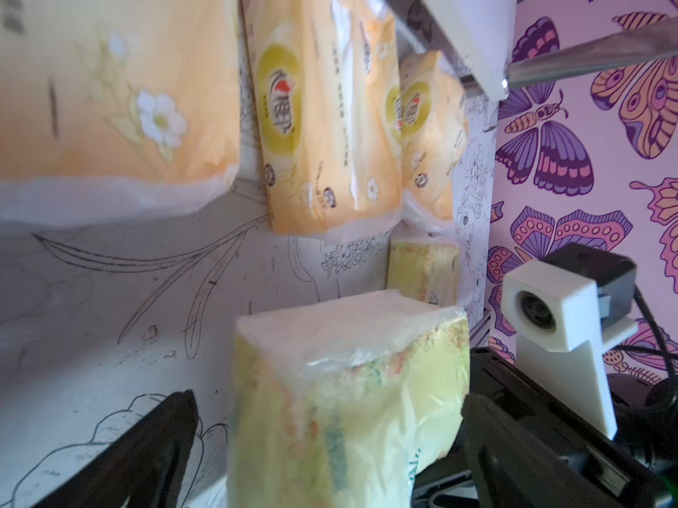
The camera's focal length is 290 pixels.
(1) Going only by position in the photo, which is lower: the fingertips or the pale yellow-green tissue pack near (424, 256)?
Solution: The fingertips.
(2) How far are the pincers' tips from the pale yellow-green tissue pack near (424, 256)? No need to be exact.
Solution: 18 centimeters.
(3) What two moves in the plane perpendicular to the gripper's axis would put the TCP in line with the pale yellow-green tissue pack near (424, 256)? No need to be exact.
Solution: Right by 8 centimeters, down by 3 centimeters.
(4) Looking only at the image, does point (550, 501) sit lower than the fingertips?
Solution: Yes.
